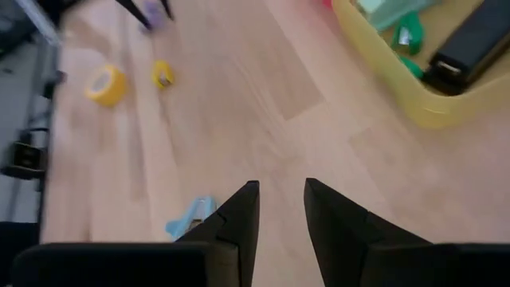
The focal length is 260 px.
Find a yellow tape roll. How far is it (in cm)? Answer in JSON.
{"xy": [105, 91], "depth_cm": 38.1}
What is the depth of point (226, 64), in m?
0.33
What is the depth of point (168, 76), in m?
0.36
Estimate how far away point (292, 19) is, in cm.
31.4
